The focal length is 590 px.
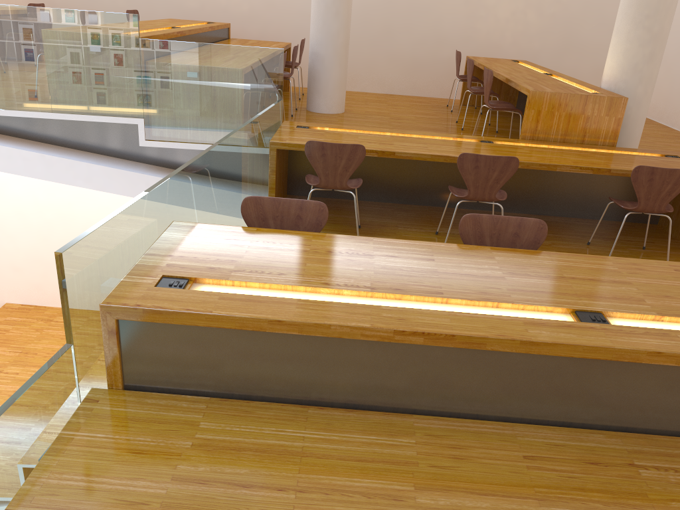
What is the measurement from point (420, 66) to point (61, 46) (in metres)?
4.88

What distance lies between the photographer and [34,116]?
15.2ft

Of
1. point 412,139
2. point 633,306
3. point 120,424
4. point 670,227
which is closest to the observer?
point 120,424

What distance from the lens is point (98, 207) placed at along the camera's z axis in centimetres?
900

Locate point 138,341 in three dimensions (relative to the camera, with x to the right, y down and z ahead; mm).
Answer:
(-643, 277, 1880)

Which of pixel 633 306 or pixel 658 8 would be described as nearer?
pixel 633 306

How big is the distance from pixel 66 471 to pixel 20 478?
0.60 feet

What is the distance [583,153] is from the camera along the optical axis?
14.4 ft

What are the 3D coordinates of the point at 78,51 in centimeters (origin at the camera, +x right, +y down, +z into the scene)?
(-198, -154, 445)

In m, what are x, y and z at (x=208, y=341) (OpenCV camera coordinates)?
(-0.42, 0.27, 1.87)

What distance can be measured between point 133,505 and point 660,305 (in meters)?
1.82

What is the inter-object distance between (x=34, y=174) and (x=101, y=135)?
0.62 metres

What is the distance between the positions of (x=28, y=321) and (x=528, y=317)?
363 inches

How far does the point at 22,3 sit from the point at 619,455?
8.89 m

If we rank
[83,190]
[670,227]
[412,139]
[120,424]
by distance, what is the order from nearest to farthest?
1. [120,424]
2. [670,227]
3. [412,139]
4. [83,190]

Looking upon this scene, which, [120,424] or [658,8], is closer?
[120,424]

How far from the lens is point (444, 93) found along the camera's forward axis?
8.13 m

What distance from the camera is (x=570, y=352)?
1.81 m

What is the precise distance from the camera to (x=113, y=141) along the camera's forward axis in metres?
4.97

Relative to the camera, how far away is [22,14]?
4.34 meters

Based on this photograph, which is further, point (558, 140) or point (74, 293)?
point (558, 140)

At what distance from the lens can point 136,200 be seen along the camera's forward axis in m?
2.22

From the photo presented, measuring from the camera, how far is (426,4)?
7.69 metres
